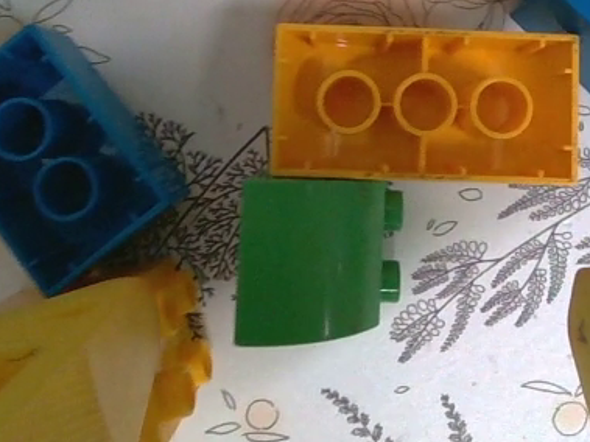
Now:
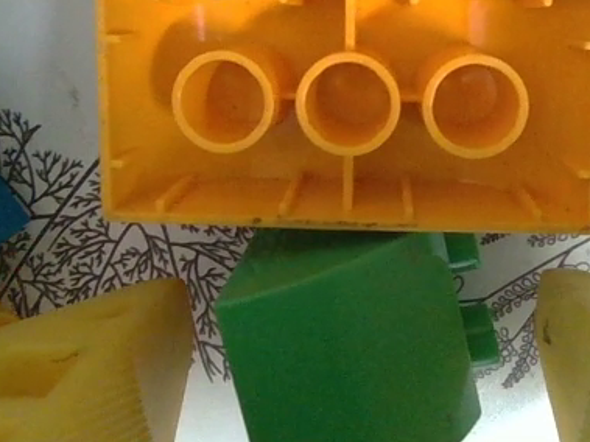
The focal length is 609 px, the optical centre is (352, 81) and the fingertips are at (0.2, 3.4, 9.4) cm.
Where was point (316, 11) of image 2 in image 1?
[401, 51]
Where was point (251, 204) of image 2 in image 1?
[361, 168]
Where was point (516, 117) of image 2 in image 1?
[525, 114]
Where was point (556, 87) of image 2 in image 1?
[548, 99]
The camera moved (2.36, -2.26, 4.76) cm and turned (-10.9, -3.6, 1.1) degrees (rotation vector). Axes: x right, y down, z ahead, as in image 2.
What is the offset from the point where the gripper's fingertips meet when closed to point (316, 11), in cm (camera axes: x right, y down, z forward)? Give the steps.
In image 1: (401, 51)
Lens distortion: small
Without the rotation = (401, 51) rotated by (10.9, 3.6, -1.1) degrees = (440, -70)
Parallax in x = 440 − 316 = 124 px
Pixels from centre = 440 − 352 = 88 px
Depth = (focal length × move right − pixels from centre × move ahead) ÷ parallax = (609 × 2.36 − 88 × 4.76) ÷ 124 = (1437.24 − 418.88) ÷ 124 = 1018.36 ÷ 124 = 8.2 cm
Right of the camera = (x − centre x) × depth ÷ focal length = (316 − 352) × 8.2 ÷ 609 = -0.5 cm
Down from the camera = (y − centre y) × depth ÷ focal length = (11 − 81) × 8.2 ÷ 609 = -0.9 cm
Offset = (right, down, depth) − fingertips = (-0.5, -0.9, 8.2) − (0.2, 3.4, 9.4) = (-0.7, -4.3, -1.2) cm
Between the fingers? no
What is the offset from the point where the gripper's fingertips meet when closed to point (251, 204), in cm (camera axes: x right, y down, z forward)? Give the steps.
In image 1: (361, 168)
Lens distortion: small
Without the rotation = (361, 168) rotated by (10.9, 3.6, -1.1) degrees = (400, 51)
Parallax in y = 51 − 204 = -153 px
Pixels from centre = 51 − 81 = -30 px
Depth = (focal length × move down − pixels from centre × move ahead) ÷ parallax = (609 × (-2.26) − (-30) × 4.76) ÷ (-153) = (-1376.34 − (-142.8)) ÷ (-153) = -1233.54 ÷ (-153) = 8.1 cm
Right of the camera = (x − centre x) × depth ÷ focal length = (251 − 352) × 8.1 ÷ 609 = -1.3 cm
Down from the camera = (y − centre y) × depth ÷ focal length = (204 − 81) × 8.1 ÷ 609 = 1.6 cm
Offset = (right, down, depth) − fingertips = (-1.3, 1.6, 8.1) − (0.2, 3.4, 9.4) = (-1.5, -1.8, -1.3) cm
Between the fingers? no
